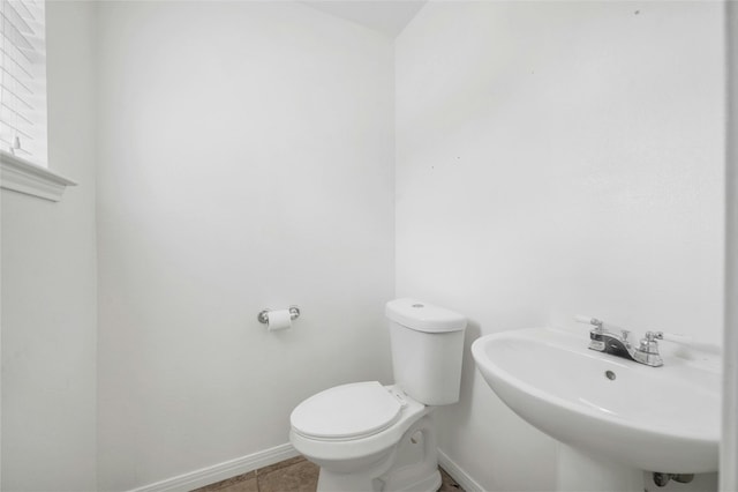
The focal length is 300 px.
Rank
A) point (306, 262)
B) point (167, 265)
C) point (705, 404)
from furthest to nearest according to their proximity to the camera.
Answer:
point (306, 262) > point (167, 265) > point (705, 404)

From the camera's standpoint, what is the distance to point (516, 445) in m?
1.07

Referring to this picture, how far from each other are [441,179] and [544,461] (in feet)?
3.77

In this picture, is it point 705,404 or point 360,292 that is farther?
point 360,292

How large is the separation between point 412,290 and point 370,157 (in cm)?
79

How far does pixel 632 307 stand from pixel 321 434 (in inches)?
40.0

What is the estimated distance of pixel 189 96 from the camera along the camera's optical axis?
1.29 meters

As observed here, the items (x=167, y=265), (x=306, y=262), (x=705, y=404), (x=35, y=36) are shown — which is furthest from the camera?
(x=306, y=262)

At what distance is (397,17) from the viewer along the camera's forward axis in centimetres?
161

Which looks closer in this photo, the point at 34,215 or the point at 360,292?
the point at 34,215

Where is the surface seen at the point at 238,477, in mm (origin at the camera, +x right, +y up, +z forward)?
(-612, -1082, 1381)

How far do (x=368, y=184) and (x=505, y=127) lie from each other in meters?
0.78

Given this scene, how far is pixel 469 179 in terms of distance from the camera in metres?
1.27

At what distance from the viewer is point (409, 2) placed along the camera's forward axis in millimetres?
1514

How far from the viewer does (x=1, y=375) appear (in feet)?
2.09

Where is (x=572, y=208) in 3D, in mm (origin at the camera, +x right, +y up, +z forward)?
(630, 116, 914)

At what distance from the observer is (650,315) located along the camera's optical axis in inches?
29.6

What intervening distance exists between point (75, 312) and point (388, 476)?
4.33ft

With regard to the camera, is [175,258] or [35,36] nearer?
[35,36]

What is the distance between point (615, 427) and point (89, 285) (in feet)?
5.18

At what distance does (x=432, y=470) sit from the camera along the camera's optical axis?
1.31 meters

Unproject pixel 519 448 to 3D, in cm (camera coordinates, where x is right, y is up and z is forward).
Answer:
(54, -72, 105)

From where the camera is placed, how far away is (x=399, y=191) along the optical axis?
5.69 ft
